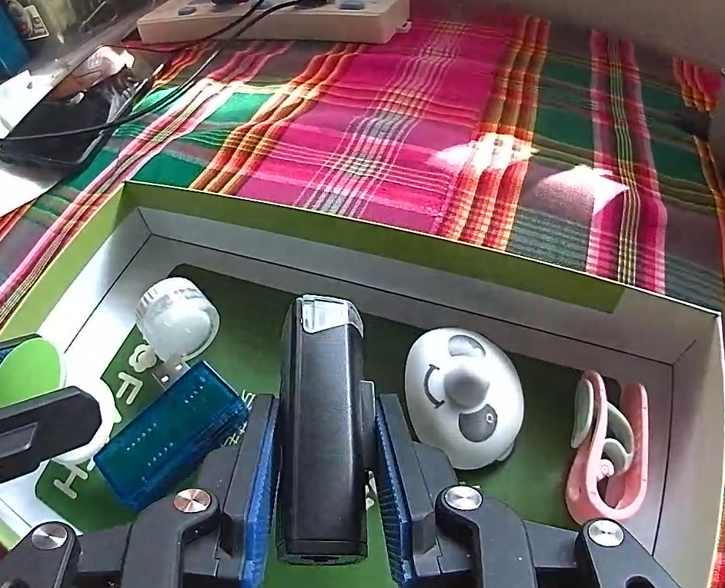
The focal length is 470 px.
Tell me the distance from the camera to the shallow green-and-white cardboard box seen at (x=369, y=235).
around 16.0 cm

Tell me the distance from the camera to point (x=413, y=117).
around 25.6 cm

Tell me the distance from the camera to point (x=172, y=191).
around 18.0 cm

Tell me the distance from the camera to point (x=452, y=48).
around 31.3 cm

